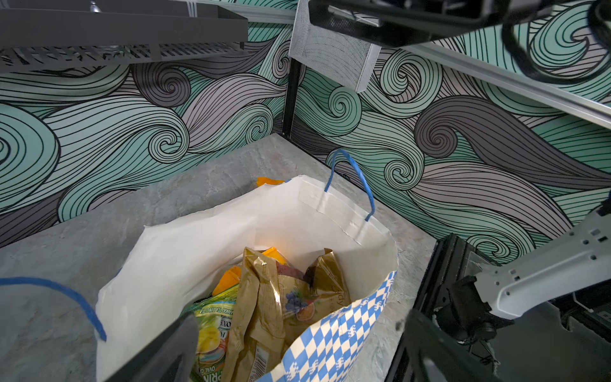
- Find the real distance, not the image one, between the green-yellow packet @ (211,327) and point (133,49).
- I get 413 mm.
- Which is farther out, the green-yellow packet @ (211,327) or point (102,272)?
- The farther one is point (102,272).
- Estimate the camera's range to the golden-brown packet @ (264,298).
- Roughly 289 mm.
- Depth reading at point (414,332)?
- The camera is 87 mm from point (414,332).
- Could you check if point (494,36) is closer to the camera than 900 mm?
- yes
- What's the depth to point (122,33)?
- Roughly 305 mm.
- How far into the scene is point (181,48), counting from the camera?
- About 378 mm.
